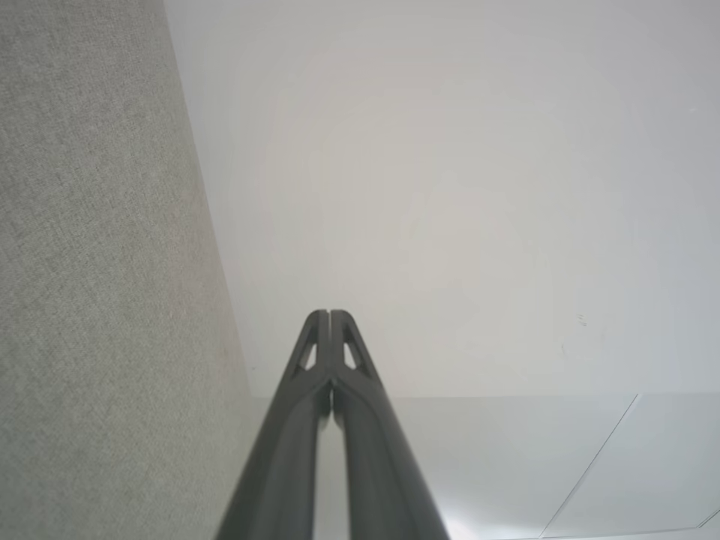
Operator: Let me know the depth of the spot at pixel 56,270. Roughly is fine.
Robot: about 0.16 metres
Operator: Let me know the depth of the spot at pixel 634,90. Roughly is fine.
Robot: about 0.42 metres
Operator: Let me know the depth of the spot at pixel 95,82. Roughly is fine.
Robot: about 0.19 metres
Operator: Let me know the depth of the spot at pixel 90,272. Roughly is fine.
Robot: about 0.18 metres
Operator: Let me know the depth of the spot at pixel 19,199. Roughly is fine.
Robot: about 0.14 metres
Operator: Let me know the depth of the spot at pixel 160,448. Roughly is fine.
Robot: about 0.26 metres
